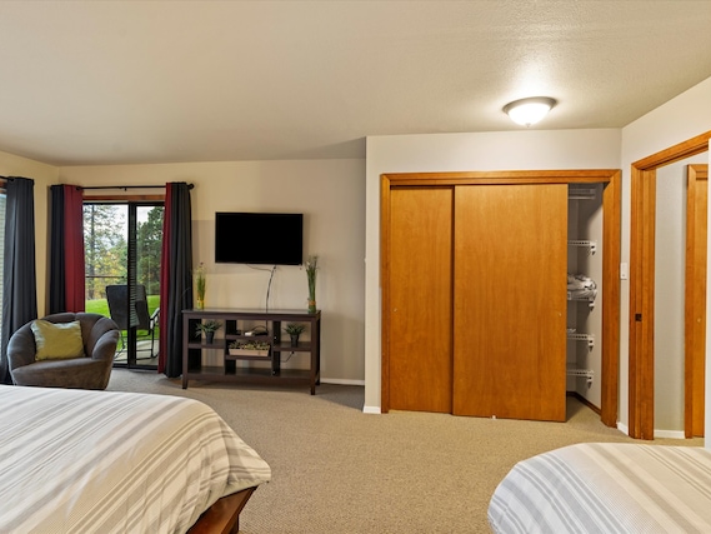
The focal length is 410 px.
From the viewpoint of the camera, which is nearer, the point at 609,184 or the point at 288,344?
the point at 609,184

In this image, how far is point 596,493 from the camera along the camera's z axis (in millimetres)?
1070

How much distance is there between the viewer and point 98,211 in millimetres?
4825

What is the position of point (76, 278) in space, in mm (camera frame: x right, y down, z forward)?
(-3190, 129, 4631)

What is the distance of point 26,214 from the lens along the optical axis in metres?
4.15

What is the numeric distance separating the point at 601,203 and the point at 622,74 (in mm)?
1506

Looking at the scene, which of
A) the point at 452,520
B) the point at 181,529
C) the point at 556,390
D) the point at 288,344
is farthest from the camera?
the point at 288,344

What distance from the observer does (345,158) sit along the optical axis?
171 inches

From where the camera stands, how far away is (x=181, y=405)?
1.73 meters

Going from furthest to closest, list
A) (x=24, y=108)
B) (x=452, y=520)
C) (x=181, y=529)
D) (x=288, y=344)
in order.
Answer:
1. (x=288, y=344)
2. (x=24, y=108)
3. (x=452, y=520)
4. (x=181, y=529)

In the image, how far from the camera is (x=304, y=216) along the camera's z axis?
4474mm

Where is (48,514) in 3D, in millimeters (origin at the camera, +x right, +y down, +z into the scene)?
(-740, 596, 973)

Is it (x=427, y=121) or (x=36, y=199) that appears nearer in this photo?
(x=427, y=121)

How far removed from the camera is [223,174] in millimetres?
4584

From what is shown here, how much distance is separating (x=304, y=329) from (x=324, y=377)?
584 millimetres

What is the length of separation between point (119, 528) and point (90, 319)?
11.9 ft

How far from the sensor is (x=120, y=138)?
3593 mm

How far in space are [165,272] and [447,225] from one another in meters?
3.07

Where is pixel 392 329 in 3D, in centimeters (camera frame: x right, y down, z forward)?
(32, 54, 358)

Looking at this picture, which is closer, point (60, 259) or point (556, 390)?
point (556, 390)

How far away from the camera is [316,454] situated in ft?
9.11

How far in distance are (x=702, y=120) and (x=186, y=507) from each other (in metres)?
3.30

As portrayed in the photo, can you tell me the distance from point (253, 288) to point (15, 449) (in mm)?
3304
